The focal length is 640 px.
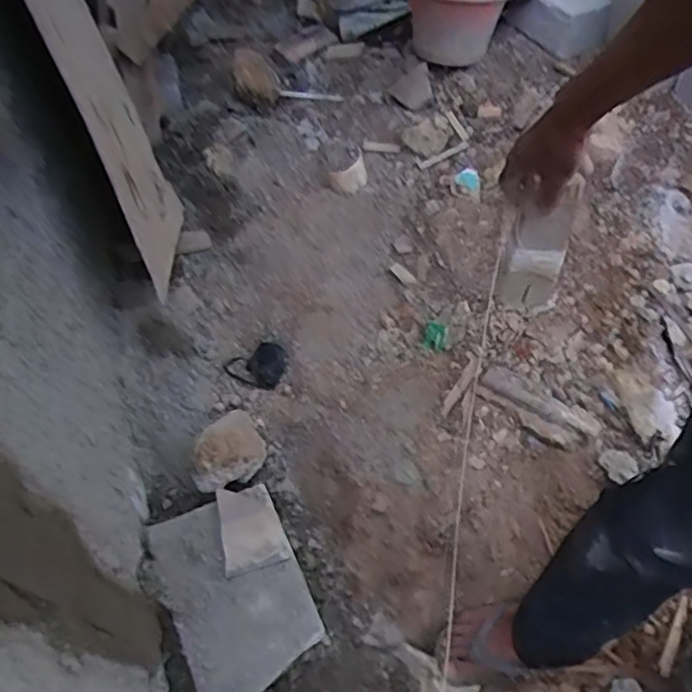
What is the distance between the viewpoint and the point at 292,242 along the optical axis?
125.1 centimetres

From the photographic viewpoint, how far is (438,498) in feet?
3.256

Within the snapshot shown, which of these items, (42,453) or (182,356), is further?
(182,356)

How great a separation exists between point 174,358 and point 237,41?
3.302 ft

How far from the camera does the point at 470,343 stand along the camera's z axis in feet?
3.555

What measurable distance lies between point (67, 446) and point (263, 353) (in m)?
0.422

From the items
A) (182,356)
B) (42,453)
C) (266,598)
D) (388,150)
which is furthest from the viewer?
(388,150)

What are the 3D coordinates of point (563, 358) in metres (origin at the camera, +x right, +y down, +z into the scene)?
(0.361, 0.020, 1.069)

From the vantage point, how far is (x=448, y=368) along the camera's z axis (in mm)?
1081

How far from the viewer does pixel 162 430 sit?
3.522ft

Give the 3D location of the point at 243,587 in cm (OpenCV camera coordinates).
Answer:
(-15.1, 35.8, 95.4)

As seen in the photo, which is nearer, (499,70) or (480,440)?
(480,440)

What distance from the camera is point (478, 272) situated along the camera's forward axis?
1.168 meters

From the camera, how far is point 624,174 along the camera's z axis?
46.97 inches

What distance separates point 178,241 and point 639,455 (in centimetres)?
89.4

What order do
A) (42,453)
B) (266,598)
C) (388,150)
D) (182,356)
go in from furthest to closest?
1. (388,150)
2. (182,356)
3. (266,598)
4. (42,453)

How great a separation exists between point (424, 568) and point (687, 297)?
0.625 metres

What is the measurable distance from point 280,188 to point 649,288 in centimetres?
73.0

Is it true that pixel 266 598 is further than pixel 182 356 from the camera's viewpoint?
No

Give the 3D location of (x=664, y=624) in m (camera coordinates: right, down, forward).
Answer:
(0.502, 0.439, 1.014)

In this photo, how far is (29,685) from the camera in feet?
1.806

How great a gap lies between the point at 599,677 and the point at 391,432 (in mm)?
495

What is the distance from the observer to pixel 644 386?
3.352 feet
